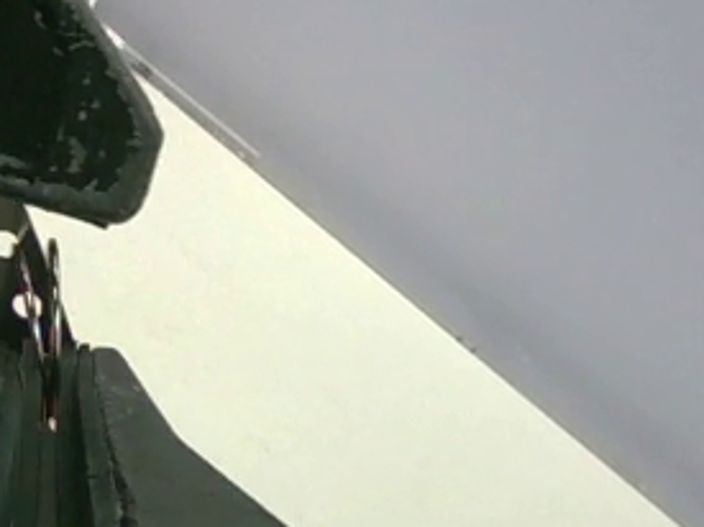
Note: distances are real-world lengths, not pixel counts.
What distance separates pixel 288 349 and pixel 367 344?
0.221ft

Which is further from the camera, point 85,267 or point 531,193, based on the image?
point 531,193

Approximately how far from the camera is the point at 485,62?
0.788m

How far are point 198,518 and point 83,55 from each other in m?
0.053

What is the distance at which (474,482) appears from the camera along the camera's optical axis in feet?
2.148

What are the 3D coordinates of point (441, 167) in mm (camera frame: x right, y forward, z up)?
(58, 820, 68)

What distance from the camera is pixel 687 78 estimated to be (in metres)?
0.726

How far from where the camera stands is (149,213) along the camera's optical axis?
715 millimetres

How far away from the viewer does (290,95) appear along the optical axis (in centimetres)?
87.4

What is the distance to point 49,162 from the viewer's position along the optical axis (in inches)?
4.60

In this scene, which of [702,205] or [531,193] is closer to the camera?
[702,205]

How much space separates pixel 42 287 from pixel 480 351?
26.91 inches

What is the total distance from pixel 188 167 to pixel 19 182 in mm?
689

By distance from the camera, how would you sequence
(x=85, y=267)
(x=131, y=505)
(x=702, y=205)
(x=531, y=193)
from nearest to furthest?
(x=131, y=505), (x=85, y=267), (x=702, y=205), (x=531, y=193)

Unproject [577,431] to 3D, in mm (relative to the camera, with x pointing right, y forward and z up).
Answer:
(140, 791, -109)

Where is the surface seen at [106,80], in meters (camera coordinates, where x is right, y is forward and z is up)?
(-0.026, 0.117, 0.020)

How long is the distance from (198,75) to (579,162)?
12.44 inches

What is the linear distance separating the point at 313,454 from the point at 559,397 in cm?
25.4

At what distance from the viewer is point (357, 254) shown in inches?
33.77

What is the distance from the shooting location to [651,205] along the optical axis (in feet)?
2.469

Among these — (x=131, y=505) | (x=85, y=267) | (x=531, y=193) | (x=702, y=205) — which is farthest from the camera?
(x=531, y=193)

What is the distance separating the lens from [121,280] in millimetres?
639
